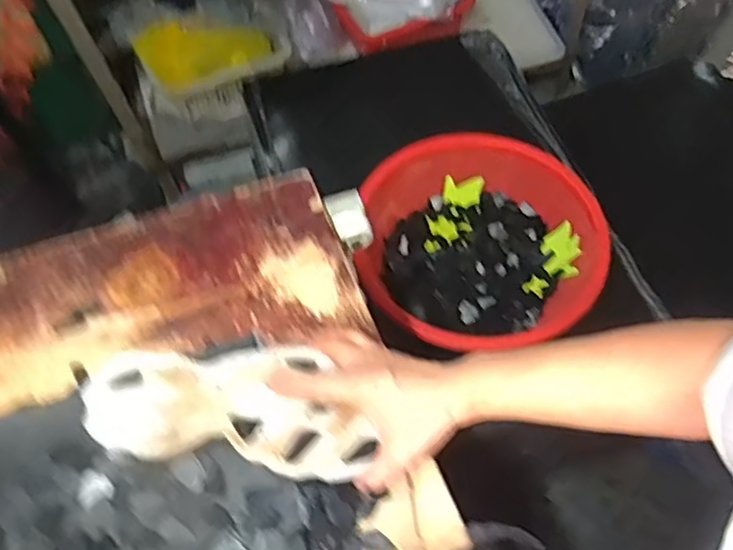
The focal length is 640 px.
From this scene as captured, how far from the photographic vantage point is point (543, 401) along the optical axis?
17.82 inches

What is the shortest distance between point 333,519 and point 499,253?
66.4cm

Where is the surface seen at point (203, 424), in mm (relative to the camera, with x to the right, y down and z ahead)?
(-126, 117, 518)

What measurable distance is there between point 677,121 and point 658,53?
320 mm

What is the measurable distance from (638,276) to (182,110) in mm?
1157

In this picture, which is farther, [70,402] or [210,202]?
[210,202]

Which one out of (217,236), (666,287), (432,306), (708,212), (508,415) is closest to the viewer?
(508,415)

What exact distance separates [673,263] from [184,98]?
133.1 cm

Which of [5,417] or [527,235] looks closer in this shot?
[5,417]

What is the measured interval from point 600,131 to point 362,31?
0.66 meters

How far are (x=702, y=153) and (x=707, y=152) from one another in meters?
0.01

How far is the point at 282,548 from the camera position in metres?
0.49

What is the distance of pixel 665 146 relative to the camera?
154.3cm

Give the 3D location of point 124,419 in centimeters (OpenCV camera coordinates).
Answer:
(-18.7, 11.3, 52.4)

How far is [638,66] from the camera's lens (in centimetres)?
178.5

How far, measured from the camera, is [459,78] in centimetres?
130.5

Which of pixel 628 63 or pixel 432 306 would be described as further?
pixel 628 63

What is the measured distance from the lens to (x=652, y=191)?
1611 mm

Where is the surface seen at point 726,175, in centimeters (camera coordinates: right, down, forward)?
(86.3, -24.0, 145.7)

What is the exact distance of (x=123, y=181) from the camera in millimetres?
1876

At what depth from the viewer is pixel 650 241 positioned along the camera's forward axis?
1677mm

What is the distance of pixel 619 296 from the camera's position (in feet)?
3.59

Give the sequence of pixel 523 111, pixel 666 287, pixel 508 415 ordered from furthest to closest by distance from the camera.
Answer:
1. pixel 666 287
2. pixel 523 111
3. pixel 508 415
